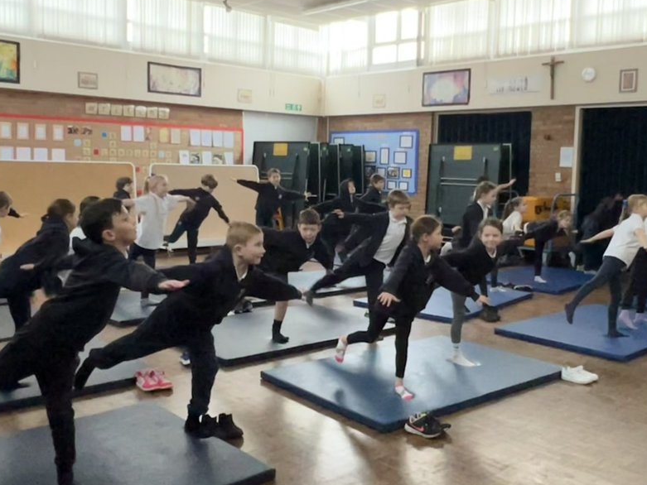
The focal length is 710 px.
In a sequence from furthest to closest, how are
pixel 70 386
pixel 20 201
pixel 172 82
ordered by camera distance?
1. pixel 172 82
2. pixel 20 201
3. pixel 70 386

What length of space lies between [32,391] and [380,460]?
8.13 ft

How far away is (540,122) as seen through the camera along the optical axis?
11917 millimetres

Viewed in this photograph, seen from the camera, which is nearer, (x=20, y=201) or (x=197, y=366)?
(x=197, y=366)

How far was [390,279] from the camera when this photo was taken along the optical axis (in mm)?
4832

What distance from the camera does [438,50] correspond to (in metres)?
13.3

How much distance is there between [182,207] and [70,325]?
9.18 m

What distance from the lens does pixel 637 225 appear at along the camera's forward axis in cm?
676

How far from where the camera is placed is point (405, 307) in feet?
16.0

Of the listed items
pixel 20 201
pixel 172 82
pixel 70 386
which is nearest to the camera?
pixel 70 386

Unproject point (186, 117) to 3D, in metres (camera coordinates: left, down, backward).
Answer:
(2.60, -2.39, -13.44)

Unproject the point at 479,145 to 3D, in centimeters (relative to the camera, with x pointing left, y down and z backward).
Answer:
(-272, -170, -1230)

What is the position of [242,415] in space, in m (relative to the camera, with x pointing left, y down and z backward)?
(0.54, 1.16, -4.78)

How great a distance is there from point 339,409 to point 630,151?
8.40 m

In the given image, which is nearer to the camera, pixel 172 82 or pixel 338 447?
pixel 338 447

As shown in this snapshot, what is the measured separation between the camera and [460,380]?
5422mm

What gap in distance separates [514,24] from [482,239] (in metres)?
7.80

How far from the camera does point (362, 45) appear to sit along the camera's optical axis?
48.3 ft

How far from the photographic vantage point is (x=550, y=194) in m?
11.8

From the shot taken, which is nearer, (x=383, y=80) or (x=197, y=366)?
(x=197, y=366)

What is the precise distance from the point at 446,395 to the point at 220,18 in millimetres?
10687

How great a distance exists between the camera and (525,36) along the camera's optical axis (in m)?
12.1

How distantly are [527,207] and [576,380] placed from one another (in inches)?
238
